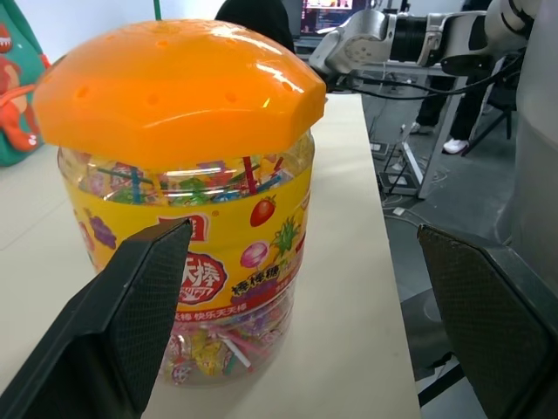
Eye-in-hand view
Prompt: How far away from the viewer does the point at (434, 274) sit? Answer in a sentence.
Response: From the lens, the point at (434, 274) is about 3.7 inches away.

Prompt: camera to the point at (395, 50) distance pls
Answer in a sentence.
Response: Seen from the camera, the point at (395, 50) lies at a depth of 16.1 inches.

Prompt: Note to self: check how much farther the point at (233, 383) is from the camera than the point at (248, 303). Answer in a sentence.
Response: In this image, the point at (233, 383) is behind the point at (248, 303) by roughly 2.6 inches.

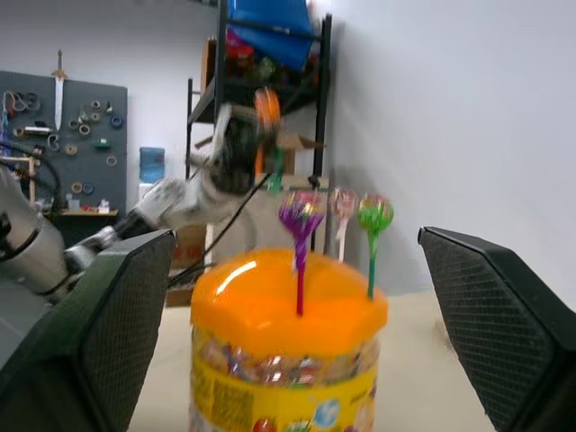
Prompt: How far away from the viewer does the point at (126, 341) sit? Answer in a sentence.
Response: From the lens, the point at (126, 341) is about 2.7 inches away.

Prompt: camera to the point at (499, 409) distance pls
Answer in a sentence.
Response: Seen from the camera, the point at (499, 409) lies at a depth of 2.7 inches.

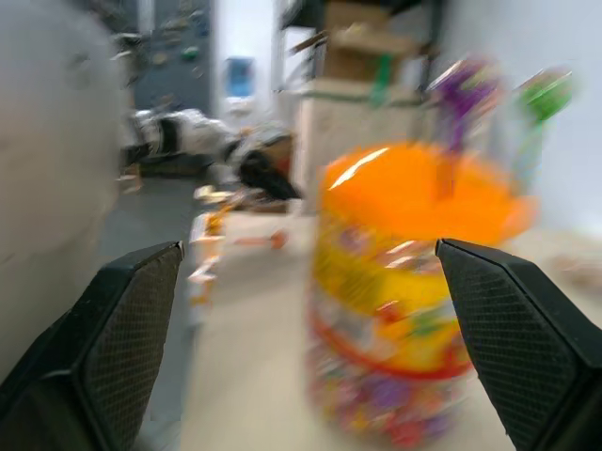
Prompt: How far away from the viewer does the point at (422, 401) sit? Answer in a sentence.
Response: From the lens, the point at (422, 401) is about 10.1 inches away.

Prompt: camera to the point at (157, 350) distance pls
Answer in a sentence.
Response: Seen from the camera, the point at (157, 350) lies at a depth of 3.2 inches.

